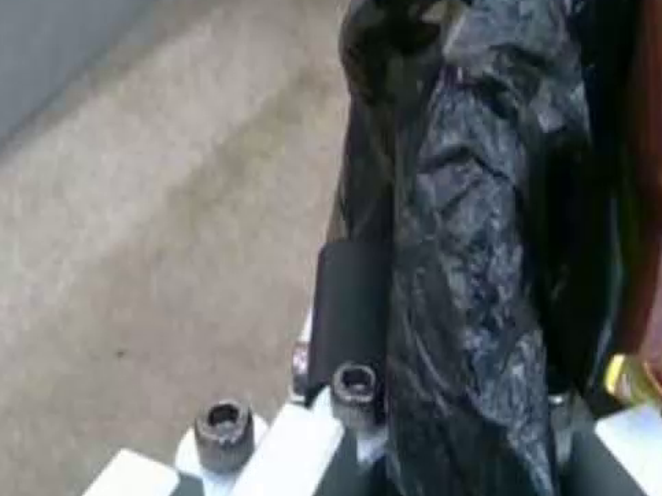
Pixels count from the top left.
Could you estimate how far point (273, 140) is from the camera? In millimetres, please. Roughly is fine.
715 millimetres
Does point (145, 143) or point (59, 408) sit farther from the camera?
point (145, 143)
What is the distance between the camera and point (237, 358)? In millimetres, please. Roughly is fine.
577 millimetres
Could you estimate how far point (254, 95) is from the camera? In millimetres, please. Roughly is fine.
744 millimetres
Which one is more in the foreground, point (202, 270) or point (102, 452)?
point (102, 452)
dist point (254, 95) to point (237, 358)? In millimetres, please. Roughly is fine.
259 millimetres
